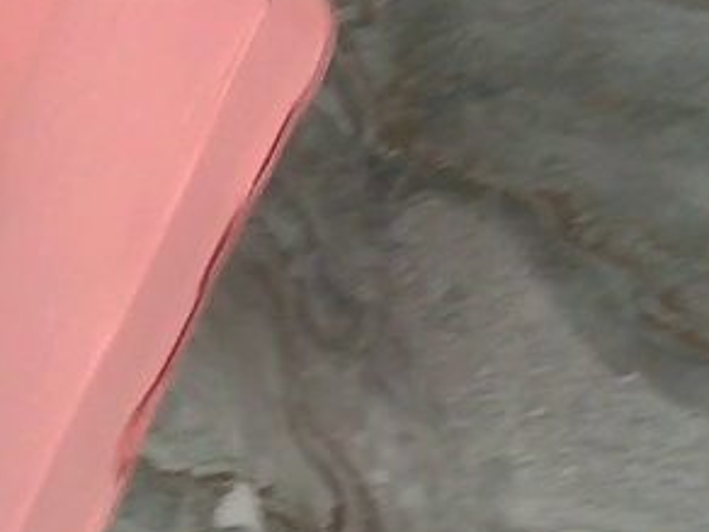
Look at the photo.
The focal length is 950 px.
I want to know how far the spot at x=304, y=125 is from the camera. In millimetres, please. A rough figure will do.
around 388 millimetres
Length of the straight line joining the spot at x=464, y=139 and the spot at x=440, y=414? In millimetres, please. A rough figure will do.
around 100 millimetres
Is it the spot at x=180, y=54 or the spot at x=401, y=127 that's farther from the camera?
the spot at x=401, y=127
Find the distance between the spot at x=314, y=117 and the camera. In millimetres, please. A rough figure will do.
around 387 millimetres
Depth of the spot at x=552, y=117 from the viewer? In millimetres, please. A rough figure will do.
around 331 millimetres
